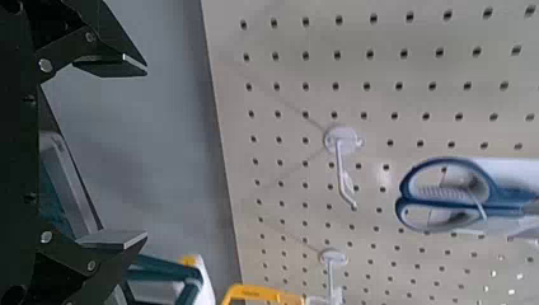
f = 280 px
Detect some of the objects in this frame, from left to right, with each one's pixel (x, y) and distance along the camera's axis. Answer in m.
white hook: [341, 141]; 0.287 m
white pegboard: [418, 80]; 0.250 m
blue scissors: [422, 209]; 0.250 m

